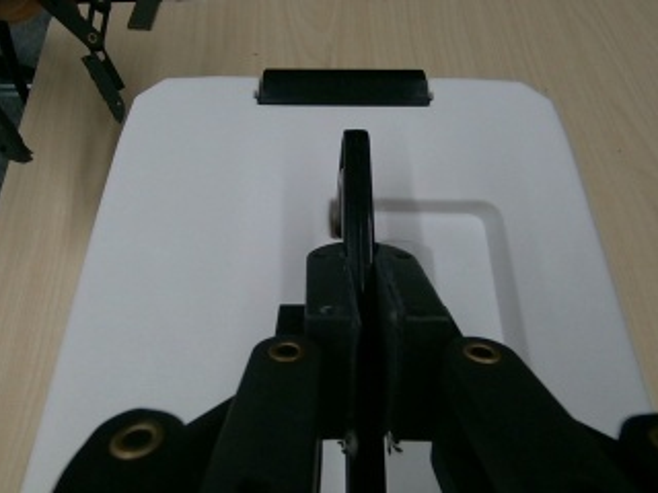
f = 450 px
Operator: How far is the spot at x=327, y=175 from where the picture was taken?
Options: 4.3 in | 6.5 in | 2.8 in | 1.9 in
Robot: 6.5 in
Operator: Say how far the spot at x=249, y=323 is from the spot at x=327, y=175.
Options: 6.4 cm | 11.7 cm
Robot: 6.4 cm
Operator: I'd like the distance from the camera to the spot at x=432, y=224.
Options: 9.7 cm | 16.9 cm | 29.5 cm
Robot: 16.9 cm
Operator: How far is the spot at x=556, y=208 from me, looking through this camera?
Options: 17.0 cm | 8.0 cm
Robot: 17.0 cm
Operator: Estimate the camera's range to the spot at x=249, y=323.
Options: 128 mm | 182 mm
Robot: 128 mm
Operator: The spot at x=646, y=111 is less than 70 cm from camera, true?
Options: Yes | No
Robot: Yes
